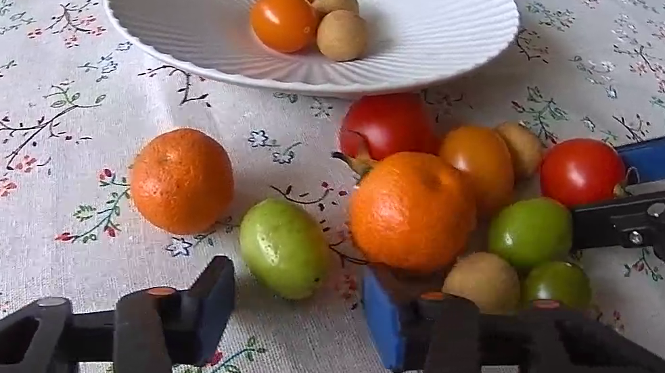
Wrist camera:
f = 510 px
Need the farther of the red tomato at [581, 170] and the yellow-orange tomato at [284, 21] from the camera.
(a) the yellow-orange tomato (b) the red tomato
a
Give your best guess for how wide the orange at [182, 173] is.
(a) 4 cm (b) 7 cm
a
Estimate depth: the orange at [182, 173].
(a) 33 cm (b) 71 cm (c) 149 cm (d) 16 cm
d
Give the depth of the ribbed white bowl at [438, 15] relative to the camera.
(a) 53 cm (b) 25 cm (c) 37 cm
b
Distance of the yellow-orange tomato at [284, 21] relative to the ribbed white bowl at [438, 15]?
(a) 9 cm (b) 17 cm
a
